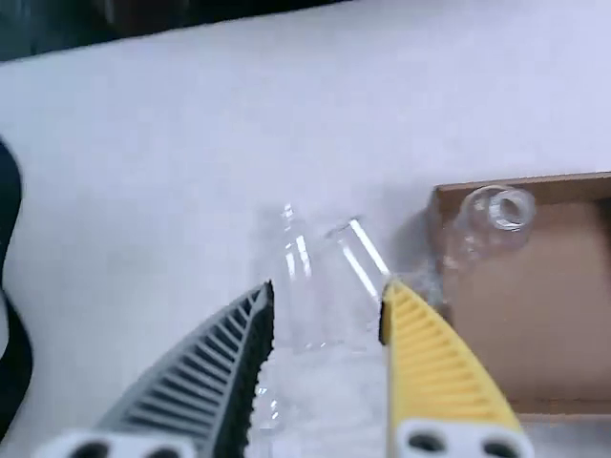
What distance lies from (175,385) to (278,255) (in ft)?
0.866

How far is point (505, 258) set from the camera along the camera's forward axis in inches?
13.20

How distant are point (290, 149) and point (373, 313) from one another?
15.9 centimetres

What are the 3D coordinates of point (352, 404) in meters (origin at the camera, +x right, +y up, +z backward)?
(0.034, -0.128, -0.317)

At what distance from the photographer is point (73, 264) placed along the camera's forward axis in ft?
1.211

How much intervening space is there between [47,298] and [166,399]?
1.096 ft

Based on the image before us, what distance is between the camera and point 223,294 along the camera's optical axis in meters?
0.349

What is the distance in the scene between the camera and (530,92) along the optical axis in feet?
1.234

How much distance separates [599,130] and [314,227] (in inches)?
9.89

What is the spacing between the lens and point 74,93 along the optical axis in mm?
423

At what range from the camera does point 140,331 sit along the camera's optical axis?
13.66 inches

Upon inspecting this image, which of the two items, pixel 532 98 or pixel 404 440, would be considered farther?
pixel 532 98

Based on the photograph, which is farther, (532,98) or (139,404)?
(532,98)

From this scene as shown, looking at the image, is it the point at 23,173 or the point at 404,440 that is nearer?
the point at 404,440

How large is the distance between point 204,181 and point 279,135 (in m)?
0.078

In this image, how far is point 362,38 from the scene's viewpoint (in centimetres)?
40.9

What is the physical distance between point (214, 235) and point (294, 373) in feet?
0.430

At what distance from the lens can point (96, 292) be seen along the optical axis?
1.181ft

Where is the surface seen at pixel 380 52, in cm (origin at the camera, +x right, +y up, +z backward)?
(6.9, 16.6, -40.3)

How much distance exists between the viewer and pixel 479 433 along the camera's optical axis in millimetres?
76

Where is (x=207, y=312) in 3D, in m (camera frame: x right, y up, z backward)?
(-0.079, -0.066, -0.346)
